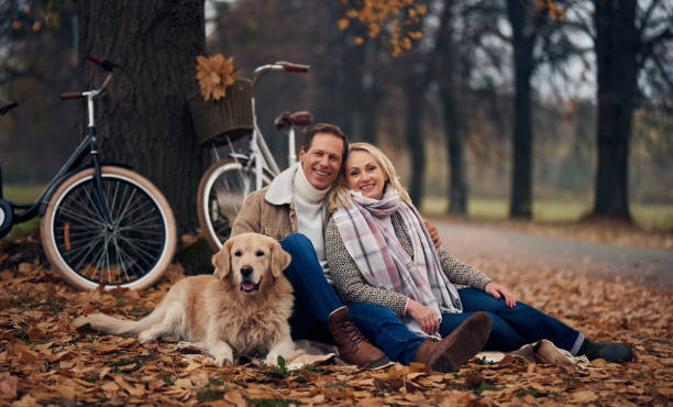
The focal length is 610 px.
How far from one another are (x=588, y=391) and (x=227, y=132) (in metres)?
3.35

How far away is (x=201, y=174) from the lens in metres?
5.62

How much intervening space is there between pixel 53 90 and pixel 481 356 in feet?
64.2

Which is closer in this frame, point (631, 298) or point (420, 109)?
point (631, 298)

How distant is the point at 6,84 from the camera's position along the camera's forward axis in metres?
17.9

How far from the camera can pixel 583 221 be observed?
14.8m

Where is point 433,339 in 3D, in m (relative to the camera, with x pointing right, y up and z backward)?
(0.56, -0.79, -3.52)

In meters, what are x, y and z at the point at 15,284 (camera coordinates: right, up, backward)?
(-2.56, -0.65, -4.85)

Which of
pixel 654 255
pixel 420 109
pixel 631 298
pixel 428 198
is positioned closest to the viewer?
pixel 631 298

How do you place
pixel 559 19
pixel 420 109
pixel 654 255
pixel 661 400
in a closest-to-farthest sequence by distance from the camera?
pixel 661 400 < pixel 559 19 < pixel 654 255 < pixel 420 109

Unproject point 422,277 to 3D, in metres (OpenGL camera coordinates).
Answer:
(0.54, -0.47, -3.82)

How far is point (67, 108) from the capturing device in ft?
69.7

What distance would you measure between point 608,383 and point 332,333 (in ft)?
4.97

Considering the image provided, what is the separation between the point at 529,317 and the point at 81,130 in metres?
4.11

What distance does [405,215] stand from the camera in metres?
4.02

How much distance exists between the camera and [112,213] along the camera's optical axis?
17.3ft

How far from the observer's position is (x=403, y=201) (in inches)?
160

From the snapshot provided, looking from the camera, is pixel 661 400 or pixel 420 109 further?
pixel 420 109

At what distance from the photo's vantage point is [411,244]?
3979mm

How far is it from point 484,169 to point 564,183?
2620 centimetres

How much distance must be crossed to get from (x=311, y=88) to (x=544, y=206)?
59.9ft

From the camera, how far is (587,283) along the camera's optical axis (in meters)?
7.36

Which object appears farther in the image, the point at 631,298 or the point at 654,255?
the point at 654,255
